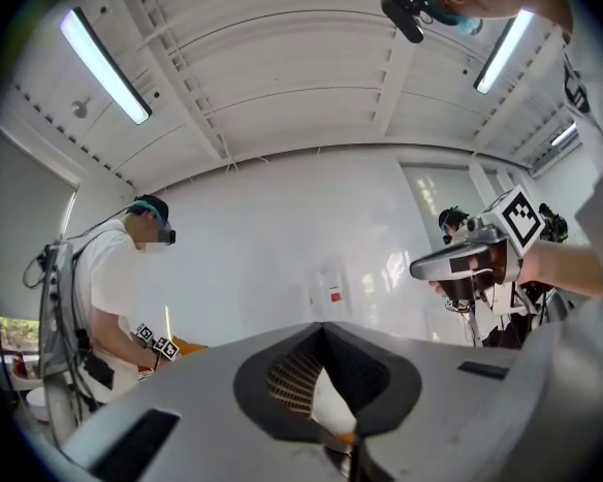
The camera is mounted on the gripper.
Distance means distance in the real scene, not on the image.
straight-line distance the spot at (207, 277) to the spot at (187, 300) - 0.36 m
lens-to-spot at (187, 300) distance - 1.41 m
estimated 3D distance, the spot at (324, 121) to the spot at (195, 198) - 1.82 m
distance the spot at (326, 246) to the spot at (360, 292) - 0.51 m
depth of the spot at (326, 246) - 1.40 m
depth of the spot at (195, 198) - 1.79 m
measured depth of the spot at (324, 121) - 1.48 m
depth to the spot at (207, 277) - 1.46 m
